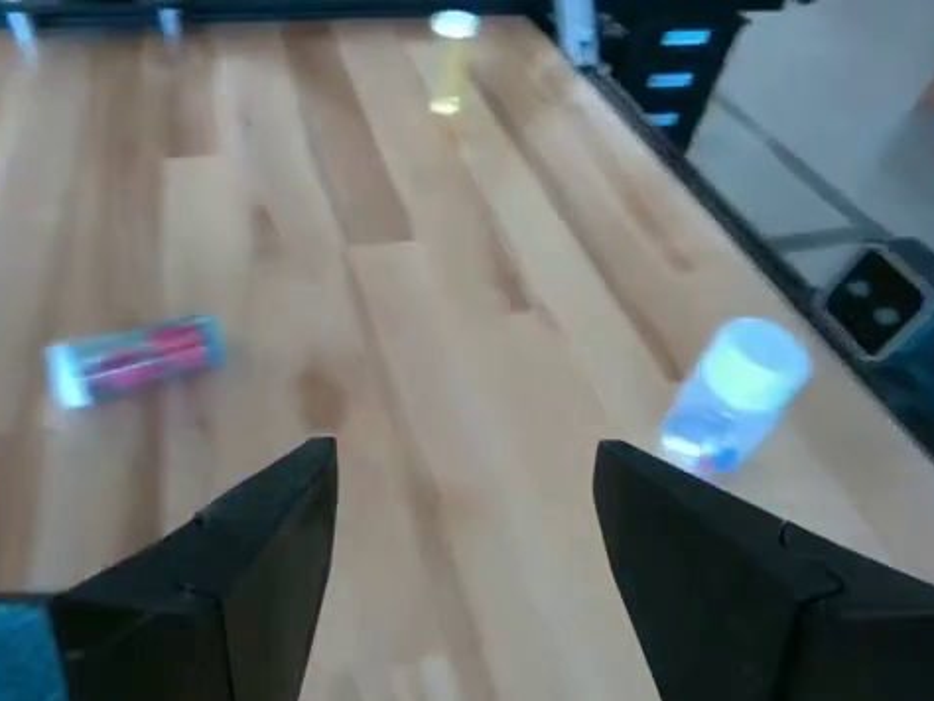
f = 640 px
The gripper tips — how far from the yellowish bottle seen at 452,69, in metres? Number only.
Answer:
0.389
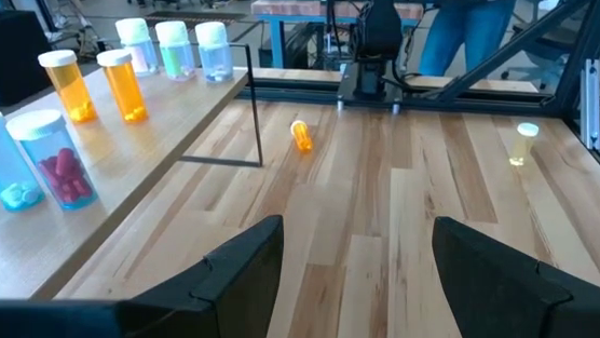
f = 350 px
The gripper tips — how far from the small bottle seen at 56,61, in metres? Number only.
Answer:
0.338
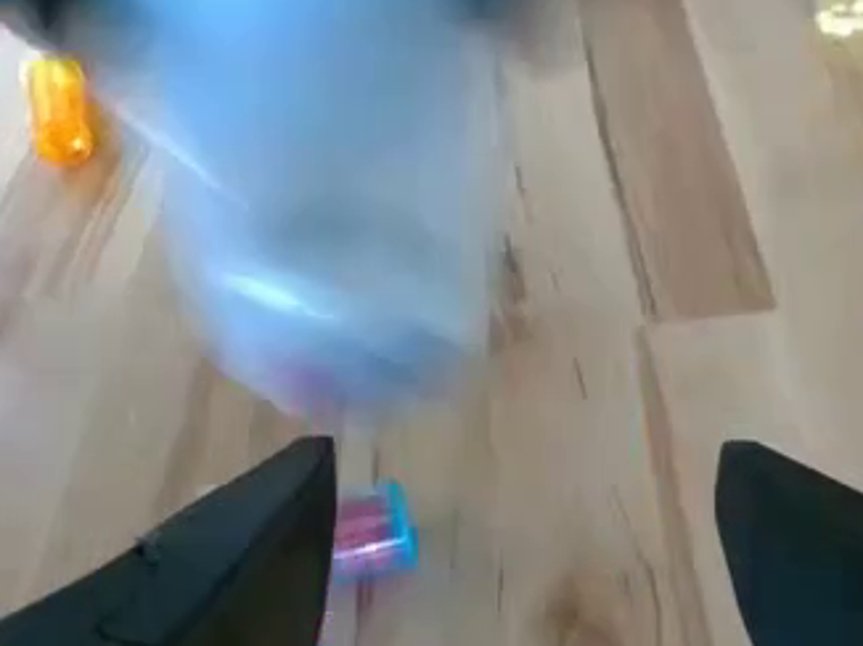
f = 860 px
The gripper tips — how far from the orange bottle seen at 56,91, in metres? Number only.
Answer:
0.358
